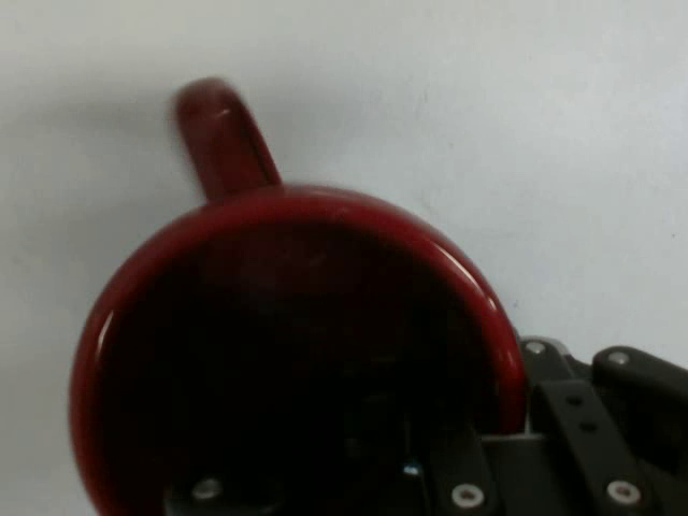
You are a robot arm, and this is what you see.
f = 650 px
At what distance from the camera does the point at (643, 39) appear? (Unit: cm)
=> Approx. 20.6 cm.
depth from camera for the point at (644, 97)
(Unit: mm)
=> Approx. 211 mm.
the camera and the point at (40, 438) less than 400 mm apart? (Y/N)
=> Y.
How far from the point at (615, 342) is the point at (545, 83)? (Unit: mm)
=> Approx. 92 mm.
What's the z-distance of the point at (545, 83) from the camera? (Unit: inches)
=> Approx. 8.2 in.
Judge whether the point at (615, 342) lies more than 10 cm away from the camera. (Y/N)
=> Y.
